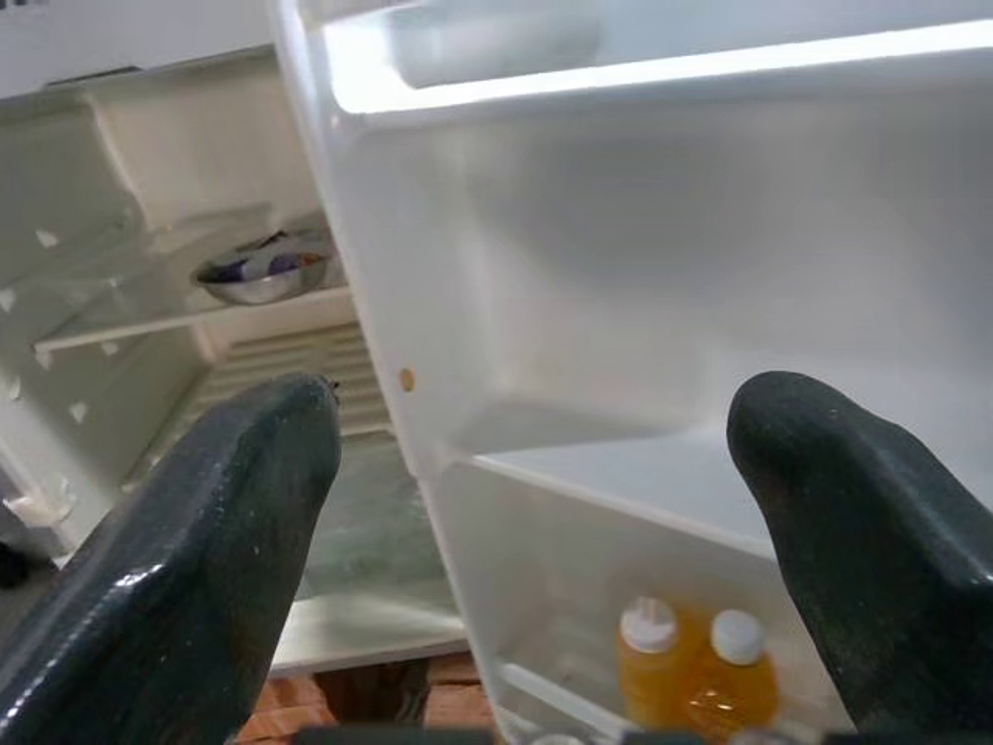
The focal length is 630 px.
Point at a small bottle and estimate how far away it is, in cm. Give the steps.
Location: (730, 691)
Edges: (681, 687), (772, 664)
Apparent span = √((772 − 681)² + (687 − 664)²) = 94 px
Physical span ≈ 6.5 cm
Depth = focal length × physical span / apparent span = 630 × 6.5 / 94 = 43.6 cm
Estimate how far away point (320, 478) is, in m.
0.095
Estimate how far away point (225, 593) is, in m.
0.064
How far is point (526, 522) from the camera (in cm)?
50.6
